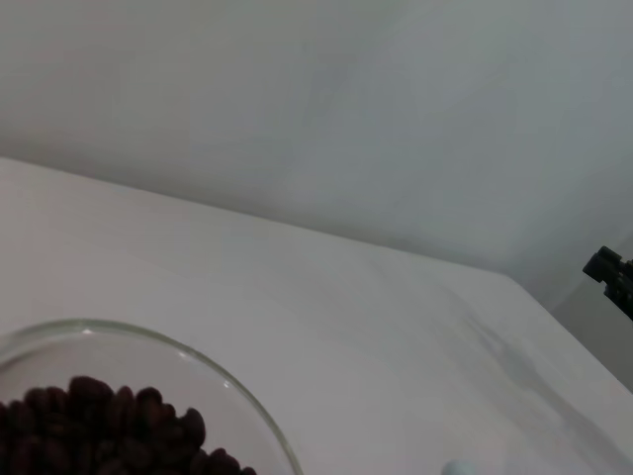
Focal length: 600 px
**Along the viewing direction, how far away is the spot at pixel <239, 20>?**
~375mm

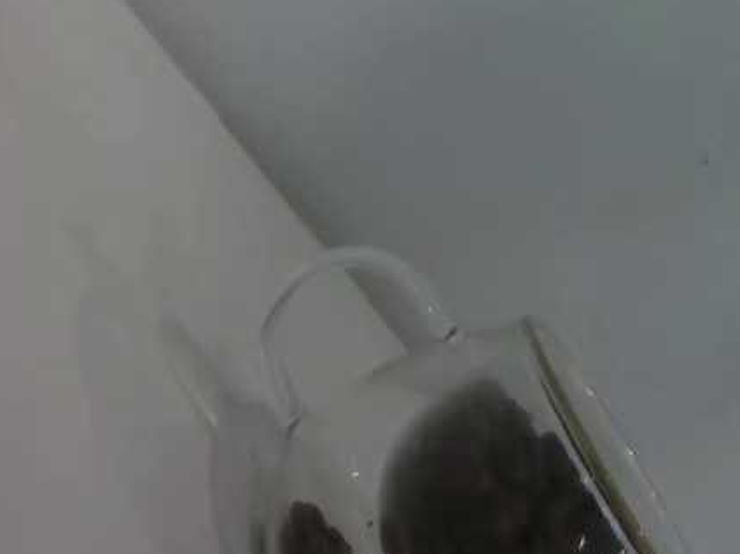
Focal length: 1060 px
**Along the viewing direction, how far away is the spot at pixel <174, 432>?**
~240mm

